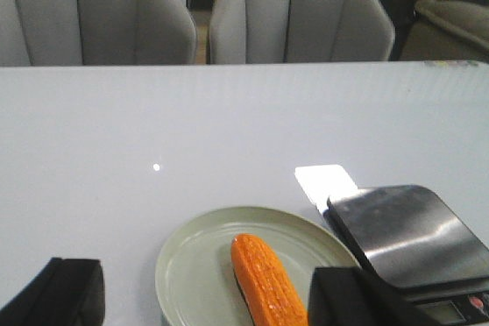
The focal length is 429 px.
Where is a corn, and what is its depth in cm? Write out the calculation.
Location: (271, 295)
Endpoints: (247, 306), (294, 287)
Span in the image = √((294 - 247)² + (306 - 287)²) = 51 px
Physical span ≈ 4.4 cm
Distance from the camera = focal length × physical span / span in the image = 429 × 4.4 / 51 = 37.0 cm
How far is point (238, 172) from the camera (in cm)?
56.4
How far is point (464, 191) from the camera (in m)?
0.577
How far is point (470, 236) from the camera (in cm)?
45.2
